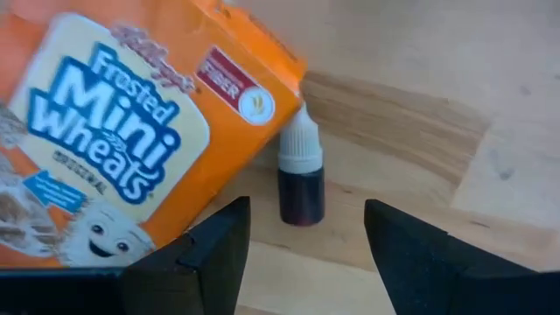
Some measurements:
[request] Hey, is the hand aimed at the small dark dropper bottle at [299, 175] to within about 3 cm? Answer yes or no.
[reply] Yes
